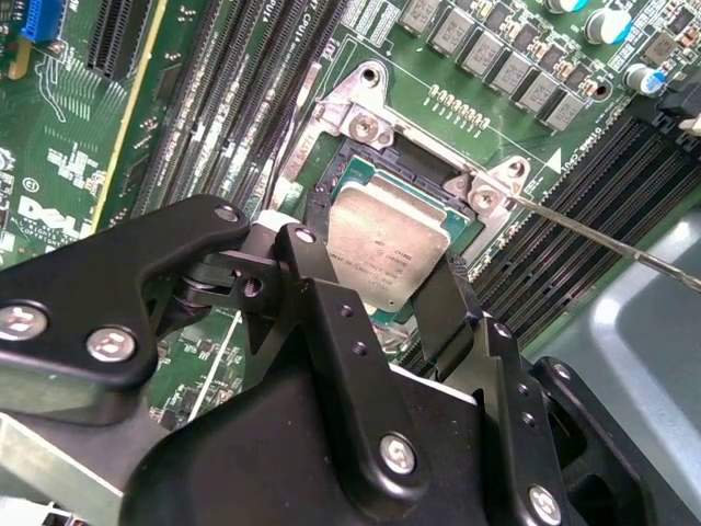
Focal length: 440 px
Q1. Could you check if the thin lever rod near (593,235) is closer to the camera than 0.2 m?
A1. Yes.

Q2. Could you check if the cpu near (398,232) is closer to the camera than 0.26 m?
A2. Yes.

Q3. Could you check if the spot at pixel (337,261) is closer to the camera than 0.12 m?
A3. No.

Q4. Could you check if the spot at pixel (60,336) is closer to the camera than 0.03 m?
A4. No.

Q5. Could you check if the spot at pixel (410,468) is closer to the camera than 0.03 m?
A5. No.

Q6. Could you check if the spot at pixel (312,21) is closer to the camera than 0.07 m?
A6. No.

